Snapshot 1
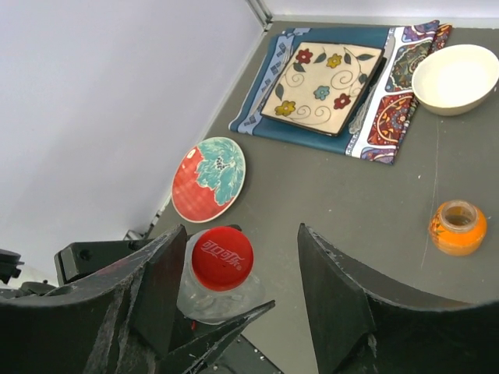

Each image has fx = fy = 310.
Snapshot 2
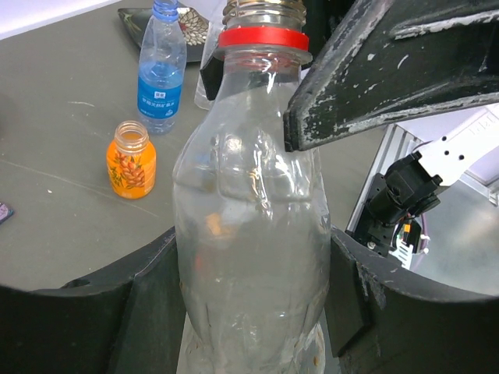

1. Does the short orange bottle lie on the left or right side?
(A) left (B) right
(A) left
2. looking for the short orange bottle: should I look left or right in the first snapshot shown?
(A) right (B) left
(A) right
